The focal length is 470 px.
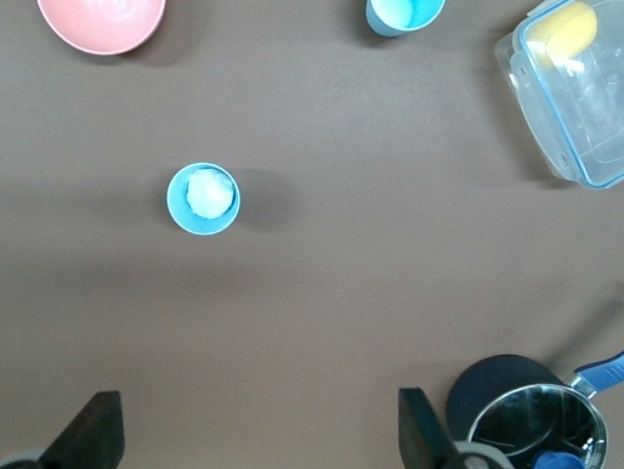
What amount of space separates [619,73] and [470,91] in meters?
0.152

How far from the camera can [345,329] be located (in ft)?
2.017

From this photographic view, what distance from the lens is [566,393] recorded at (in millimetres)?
562

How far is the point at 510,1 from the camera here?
1.774ft

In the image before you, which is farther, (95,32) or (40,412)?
(40,412)

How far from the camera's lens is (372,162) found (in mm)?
572

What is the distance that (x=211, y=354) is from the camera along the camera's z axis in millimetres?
613

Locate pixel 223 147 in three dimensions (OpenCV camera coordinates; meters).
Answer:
(-0.106, -0.104, 0.559)

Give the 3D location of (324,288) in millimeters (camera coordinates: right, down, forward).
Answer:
(16, 69, 602)

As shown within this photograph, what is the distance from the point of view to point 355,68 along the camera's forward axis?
54.8 cm

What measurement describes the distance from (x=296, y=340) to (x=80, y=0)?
474 mm

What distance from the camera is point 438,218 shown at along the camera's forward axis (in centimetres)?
59.0

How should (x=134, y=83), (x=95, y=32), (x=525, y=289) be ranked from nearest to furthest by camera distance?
(x=95, y=32) < (x=134, y=83) < (x=525, y=289)

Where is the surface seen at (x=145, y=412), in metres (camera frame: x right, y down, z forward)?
(-0.225, 0.240, 0.626)

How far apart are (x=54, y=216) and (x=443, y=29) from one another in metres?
0.519

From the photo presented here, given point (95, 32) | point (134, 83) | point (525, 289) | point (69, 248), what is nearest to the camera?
point (95, 32)

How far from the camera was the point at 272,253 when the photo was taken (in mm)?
589

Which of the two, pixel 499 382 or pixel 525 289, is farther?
pixel 525 289

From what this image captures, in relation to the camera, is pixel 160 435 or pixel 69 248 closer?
pixel 69 248

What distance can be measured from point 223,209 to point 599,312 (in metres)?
0.502

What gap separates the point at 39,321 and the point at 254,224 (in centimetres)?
30.8

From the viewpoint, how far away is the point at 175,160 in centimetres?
56.0

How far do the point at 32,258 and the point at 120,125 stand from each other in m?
0.204
